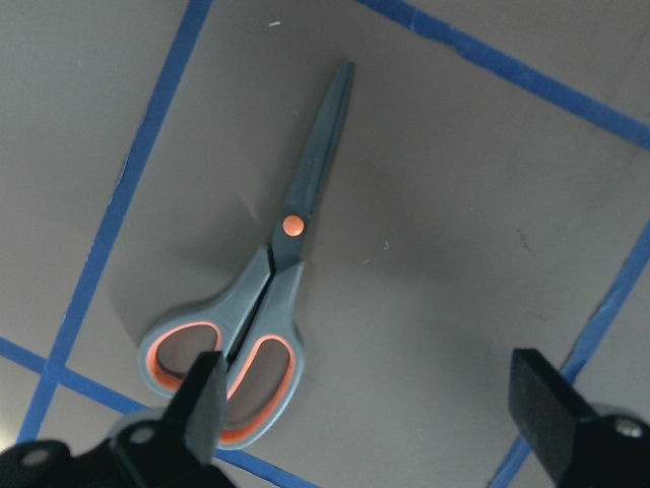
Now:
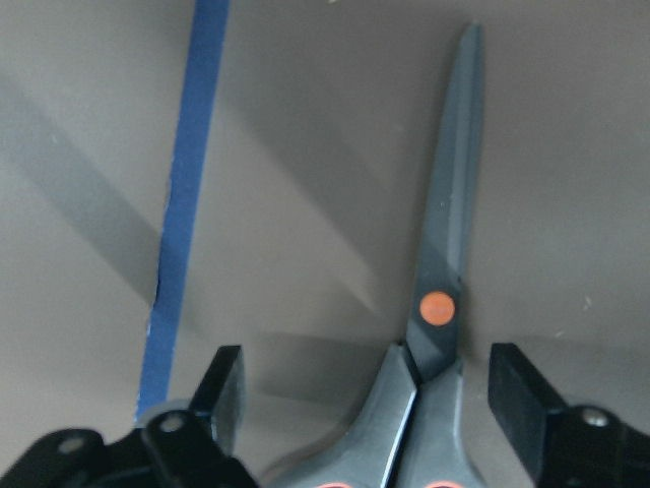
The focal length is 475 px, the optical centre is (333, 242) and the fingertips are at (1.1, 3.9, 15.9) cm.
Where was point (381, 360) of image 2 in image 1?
[254, 251]
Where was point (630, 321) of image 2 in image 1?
[409, 262]
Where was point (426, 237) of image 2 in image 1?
[295, 181]
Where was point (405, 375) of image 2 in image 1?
[266, 264]
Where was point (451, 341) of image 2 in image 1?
[297, 248]
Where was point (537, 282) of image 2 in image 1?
[359, 225]
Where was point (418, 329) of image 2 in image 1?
[279, 236]
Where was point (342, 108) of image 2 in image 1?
[263, 90]
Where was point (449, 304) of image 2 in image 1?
[301, 224]
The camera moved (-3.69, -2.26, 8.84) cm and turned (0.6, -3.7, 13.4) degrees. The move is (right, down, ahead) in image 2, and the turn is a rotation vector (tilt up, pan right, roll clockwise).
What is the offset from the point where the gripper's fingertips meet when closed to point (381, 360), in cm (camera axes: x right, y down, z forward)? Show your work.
Same point in image 1: (254, 251)
Lens distortion: small
With the camera's turn undone = (254, 251) rotated by (-0.6, 3.7, -13.4) degrees = (290, 270)
Disparity in x = 290 - 381 = -91 px
Pixels from centre = 290 - 333 = -43 px
Depth = (focal length · move right - pixels from centre · move ahead) / disparity = (475 · (-3.69) - (-43) · 8.84) / (-91) = (-1752.75 - (-380.12)) / (-91) = -1372.63 / (-91) = 15.1 cm
Right of the camera = (x - centre x) · depth / focal length = (381 - 333) · 15.1 / 475 = 1.5 cm
Down from the camera = (y - centre y) · depth / focal length = (360 - 242) · 15.1 / 475 = 3.8 cm
Offset = (right, down, depth) - fingertips = (1.5, 3.8, 15.1) - (1.1, 3.9, 15.9) = (0.4, -0.1, -0.8) cm
Is that point where the fingertips would close? yes
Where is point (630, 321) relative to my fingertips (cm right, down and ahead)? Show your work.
Same point in image 1: (409, 262)
Lens distortion: small
With the camera's turn undone = (409, 262) rotated by (-0.6, 3.7, -13.4) degrees = (444, 245)
Disparity in x = 444 - 630 = -186 px
Pixels from centre = 444 - 333 = 111 px
Depth = (focal length · move right - pixels from centre · move ahead) / disparity = (475 · (-3.69) - 111 · 8.84) / (-186) = (-1752.75 - 981.24) / (-186) = -2733.99 / (-186) = 14.7 cm
Right of the camera = (x - centre x) · depth / focal length = (630 - 333) · 14.7 / 475 = 9.2 cm
Down from the camera = (y - centre y) · depth / focal length = (321 - 242) · 14.7 / 475 = 2.4 cm
Offset = (right, down, depth) - fingertips = (9.2, 2.4, 14.7) - (1.1, 3.9, 15.9) = (8.1, -1.5, -1.2) cm
Is that point where the fingertips would close? no
